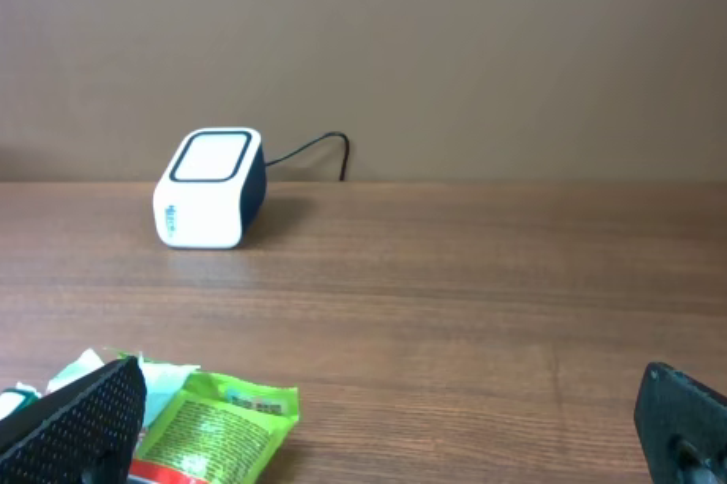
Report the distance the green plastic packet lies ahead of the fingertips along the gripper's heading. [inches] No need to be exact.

4

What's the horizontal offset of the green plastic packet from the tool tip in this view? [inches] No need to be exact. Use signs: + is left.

+4

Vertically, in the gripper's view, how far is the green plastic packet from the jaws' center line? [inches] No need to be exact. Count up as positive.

-6

